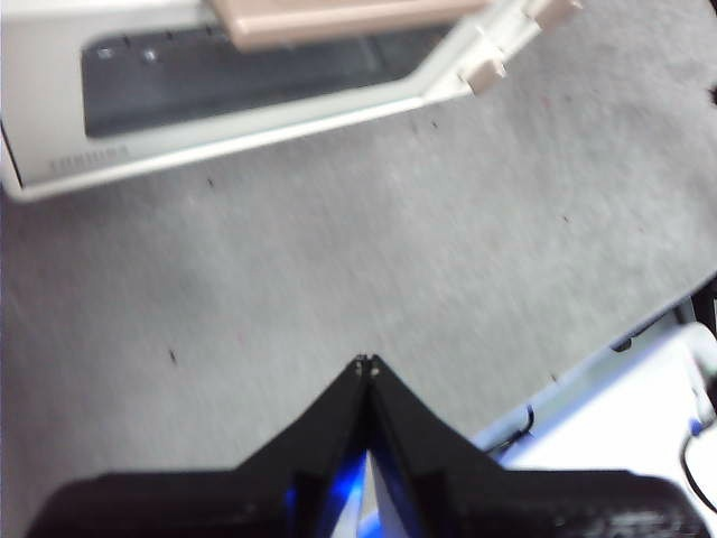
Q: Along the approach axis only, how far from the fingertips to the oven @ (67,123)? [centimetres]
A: 14.0
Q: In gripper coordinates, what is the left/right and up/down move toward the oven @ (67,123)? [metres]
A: left 0.139; up 0.051
